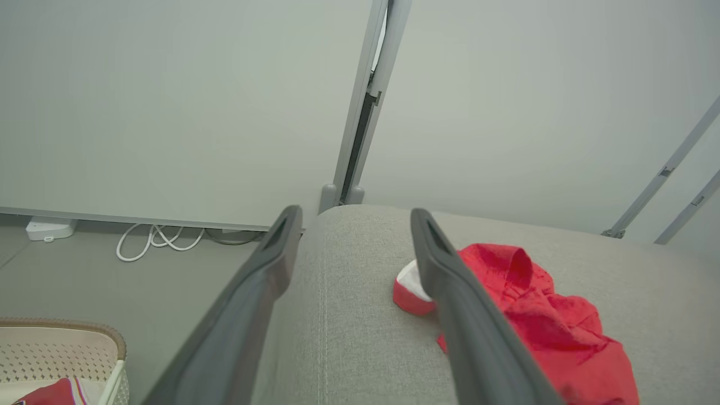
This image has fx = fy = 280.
Give the 3D distance separating the spot at pixel (x=593, y=72) and the spot at pixel (x=248, y=94). Tell me briefly.
Answer:
I'd say 0.832 m.
What's the z-distance of the spot at pixel (x=133, y=236) from the camera? Tell me briefly.
Answer:
Depth: 0.738 m.
Report the depth value at the spot at pixel (x=270, y=160). Tell me briefly.
Answer:
Depth: 0.671 m.
how much farther is the spot at pixel (x=248, y=94) compared to the spot at pixel (x=256, y=289)
Tell me briefly.
Answer:
Looks like 0.507 m.
Guess how far the spot at pixel (x=247, y=291) is from the lens. Tell me briefly.
Answer:
The spot at pixel (x=247, y=291) sits about 0.071 m away.
Checking: how far is the spot at pixel (x=636, y=90) from my camera right now? Tell me briefly.
Answer:
Around 0.707 m.
How far does the spot at pixel (x=593, y=72) lie from the point of view of this shot? Tell me briefly.
Answer:
It's 0.661 m away.
